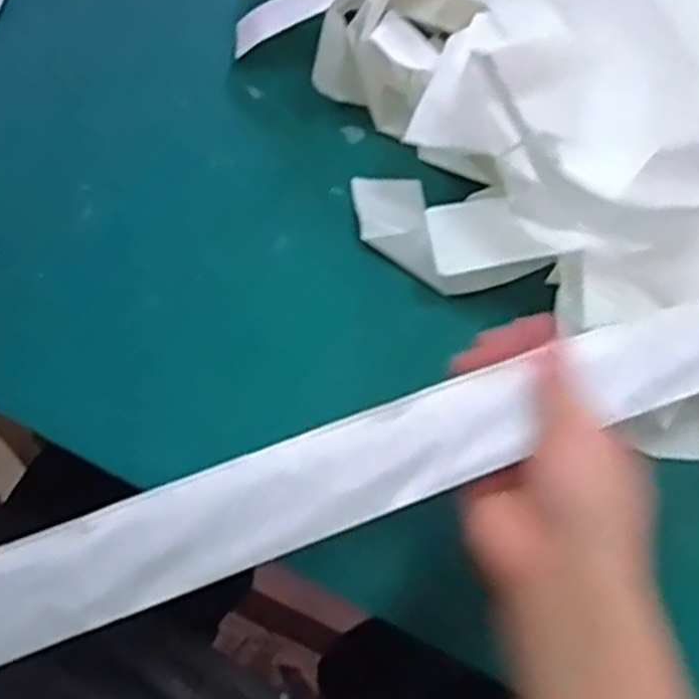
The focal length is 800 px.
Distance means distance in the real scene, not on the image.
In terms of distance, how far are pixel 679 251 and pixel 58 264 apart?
36.2 centimetres

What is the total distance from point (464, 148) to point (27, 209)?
27.5cm

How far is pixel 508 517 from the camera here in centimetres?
37.0

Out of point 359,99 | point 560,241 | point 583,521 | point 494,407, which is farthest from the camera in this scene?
point 359,99

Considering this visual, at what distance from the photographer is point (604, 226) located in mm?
468

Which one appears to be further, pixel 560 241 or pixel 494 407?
pixel 560 241

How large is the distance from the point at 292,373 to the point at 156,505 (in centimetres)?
17.3

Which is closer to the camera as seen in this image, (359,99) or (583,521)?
(583,521)

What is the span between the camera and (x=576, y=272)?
48.1 centimetres

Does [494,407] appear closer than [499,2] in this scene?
Yes

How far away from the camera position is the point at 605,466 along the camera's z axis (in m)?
0.366

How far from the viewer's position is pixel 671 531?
0.502 meters

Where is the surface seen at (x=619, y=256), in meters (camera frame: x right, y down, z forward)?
(0.147, -0.054, 0.475)

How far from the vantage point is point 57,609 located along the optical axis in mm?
329

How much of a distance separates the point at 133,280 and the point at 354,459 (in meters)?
0.207

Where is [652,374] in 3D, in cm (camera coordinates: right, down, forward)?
(14.1, 1.0, 41.3)

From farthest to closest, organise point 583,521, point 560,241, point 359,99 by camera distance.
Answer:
point 359,99
point 560,241
point 583,521

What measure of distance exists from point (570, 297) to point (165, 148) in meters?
0.269

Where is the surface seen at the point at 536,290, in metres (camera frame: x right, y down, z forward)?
(0.114, -0.039, 0.525)

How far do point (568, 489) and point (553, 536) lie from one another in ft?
0.070

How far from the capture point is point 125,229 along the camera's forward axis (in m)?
0.497

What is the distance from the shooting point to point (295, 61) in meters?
0.538

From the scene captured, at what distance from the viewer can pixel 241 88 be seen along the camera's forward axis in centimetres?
55.0
